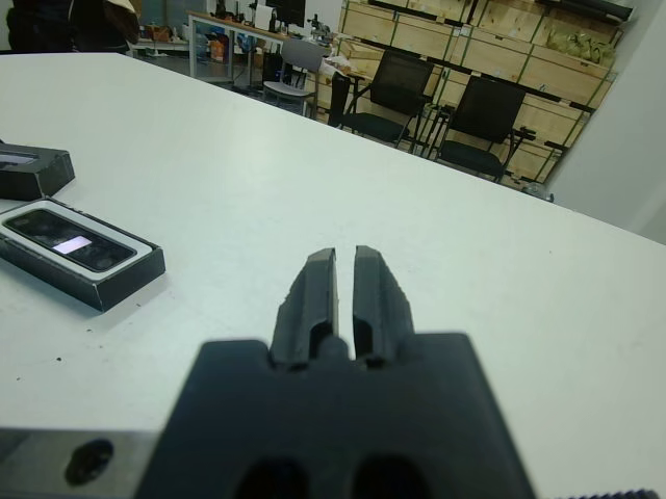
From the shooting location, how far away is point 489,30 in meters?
2.47

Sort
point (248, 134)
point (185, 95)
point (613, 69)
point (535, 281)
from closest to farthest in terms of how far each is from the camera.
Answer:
point (535, 281) → point (248, 134) → point (185, 95) → point (613, 69)

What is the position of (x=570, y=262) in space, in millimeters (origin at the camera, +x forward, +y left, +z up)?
(396, -292, 5)

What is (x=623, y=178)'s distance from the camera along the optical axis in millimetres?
2249

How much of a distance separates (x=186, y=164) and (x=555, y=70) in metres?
3.08

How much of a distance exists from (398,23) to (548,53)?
1.26m

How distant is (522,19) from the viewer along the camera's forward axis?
239.4cm

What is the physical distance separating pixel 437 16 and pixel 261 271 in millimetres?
3254

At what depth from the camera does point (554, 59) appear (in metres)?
2.35

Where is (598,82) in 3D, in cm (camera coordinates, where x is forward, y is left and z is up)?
(231.1, -196.0, 141.5)

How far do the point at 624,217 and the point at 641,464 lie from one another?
9.509ft

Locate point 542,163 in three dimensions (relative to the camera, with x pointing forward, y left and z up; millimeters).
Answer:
(2691, -1741, 901)

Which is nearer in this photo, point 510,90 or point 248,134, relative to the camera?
point 248,134

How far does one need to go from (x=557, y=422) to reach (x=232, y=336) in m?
0.22

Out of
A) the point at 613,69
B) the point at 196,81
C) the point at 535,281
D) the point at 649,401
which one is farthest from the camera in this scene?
the point at 613,69

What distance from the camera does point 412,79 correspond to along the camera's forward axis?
8.346ft

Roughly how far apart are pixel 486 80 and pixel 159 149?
107.82 inches

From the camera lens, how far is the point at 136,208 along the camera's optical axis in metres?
0.28

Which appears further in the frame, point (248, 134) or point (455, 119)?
point (455, 119)

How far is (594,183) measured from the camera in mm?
2392

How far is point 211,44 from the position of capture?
4422 mm

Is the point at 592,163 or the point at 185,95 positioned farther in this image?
the point at 592,163

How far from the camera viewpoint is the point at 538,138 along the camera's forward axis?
103.54 inches
